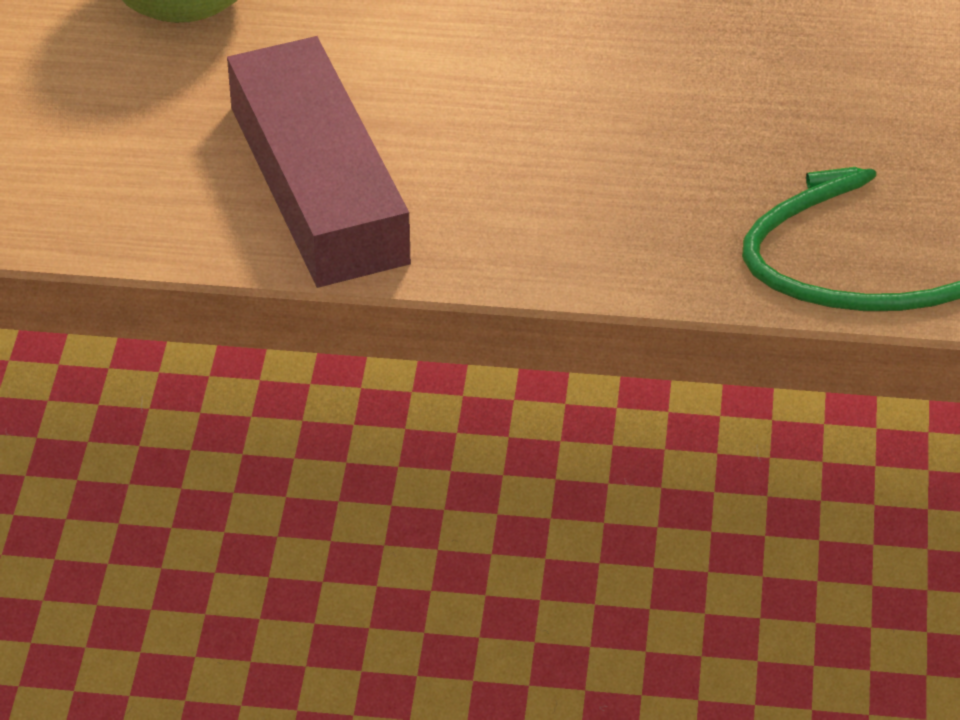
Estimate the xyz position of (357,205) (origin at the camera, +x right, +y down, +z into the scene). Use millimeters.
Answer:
(-42, -53, 1014)

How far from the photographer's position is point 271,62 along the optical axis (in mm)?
1069

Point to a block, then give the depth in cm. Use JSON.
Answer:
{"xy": [319, 162], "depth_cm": 103.0}

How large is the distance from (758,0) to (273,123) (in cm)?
20.7

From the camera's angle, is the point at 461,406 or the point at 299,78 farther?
the point at 461,406

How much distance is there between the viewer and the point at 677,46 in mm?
1113

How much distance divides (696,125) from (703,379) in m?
0.108

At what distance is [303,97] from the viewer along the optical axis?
1.055 meters

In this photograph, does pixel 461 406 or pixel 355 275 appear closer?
pixel 355 275

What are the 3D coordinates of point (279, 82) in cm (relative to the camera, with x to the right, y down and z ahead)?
(-7.2, -9.9, 106.1)

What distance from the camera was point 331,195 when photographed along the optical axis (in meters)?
1.018

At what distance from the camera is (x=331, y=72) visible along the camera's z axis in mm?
1064

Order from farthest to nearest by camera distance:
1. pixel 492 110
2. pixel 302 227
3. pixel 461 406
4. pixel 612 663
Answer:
pixel 461 406, pixel 612 663, pixel 492 110, pixel 302 227

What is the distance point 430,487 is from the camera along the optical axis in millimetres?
1829

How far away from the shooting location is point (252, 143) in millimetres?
1066

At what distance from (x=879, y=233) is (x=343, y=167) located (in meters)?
0.189

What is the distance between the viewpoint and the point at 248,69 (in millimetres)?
1066

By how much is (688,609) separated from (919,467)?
0.617 ft
